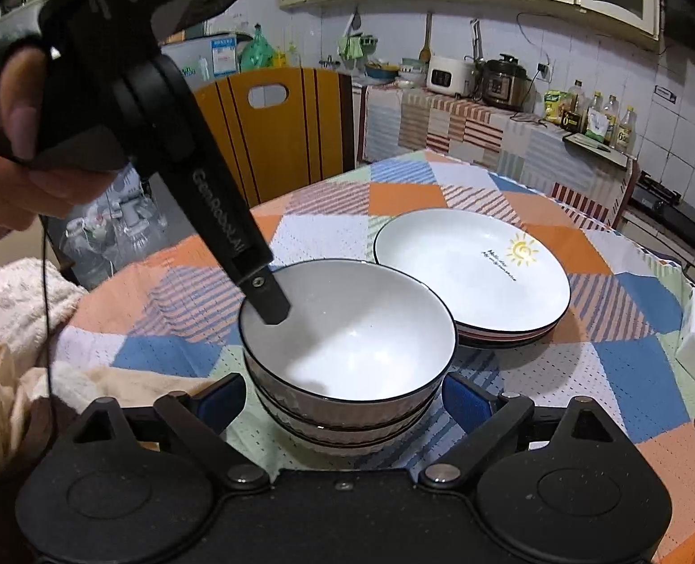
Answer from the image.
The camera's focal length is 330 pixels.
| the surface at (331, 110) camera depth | 719 millimeters |
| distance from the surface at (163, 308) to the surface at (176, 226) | 1212 millimeters |
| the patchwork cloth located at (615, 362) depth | 259 millimeters |
